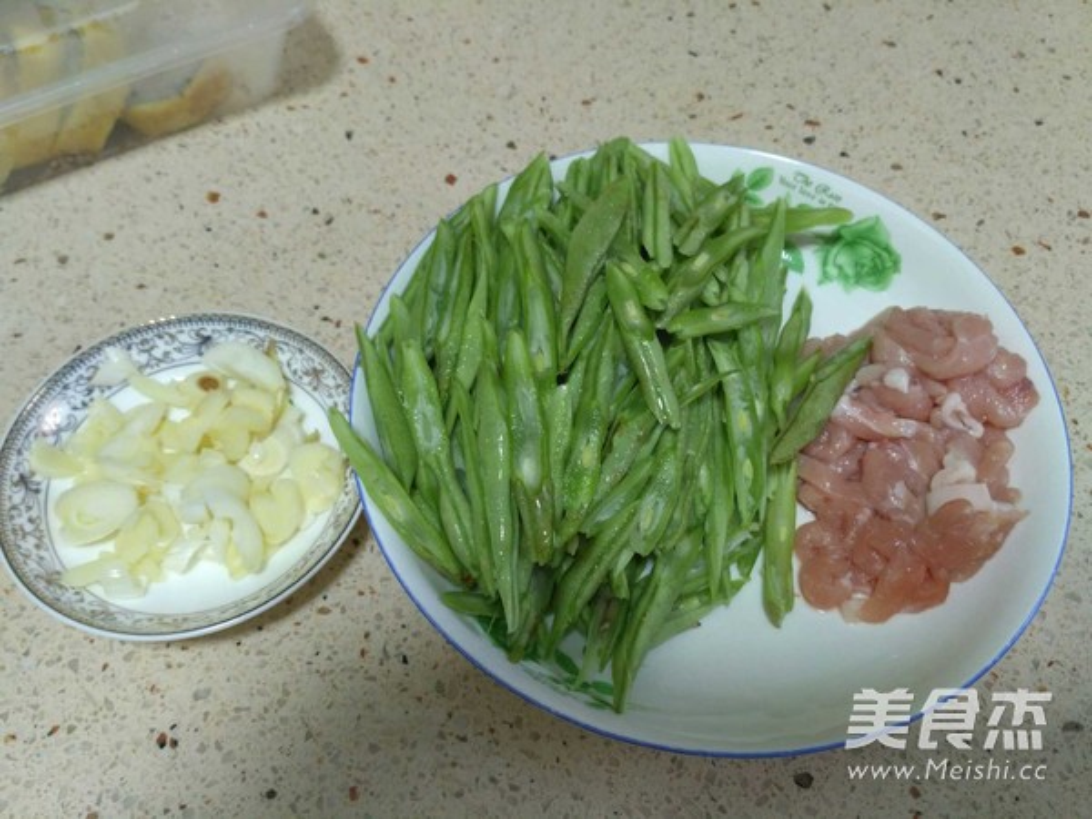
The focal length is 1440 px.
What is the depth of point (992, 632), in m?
0.413
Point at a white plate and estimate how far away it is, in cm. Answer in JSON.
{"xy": [810, 647], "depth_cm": 44.0}
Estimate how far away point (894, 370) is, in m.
0.464
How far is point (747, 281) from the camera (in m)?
0.467
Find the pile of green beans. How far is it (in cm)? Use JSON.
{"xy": [599, 406], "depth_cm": 42.7}
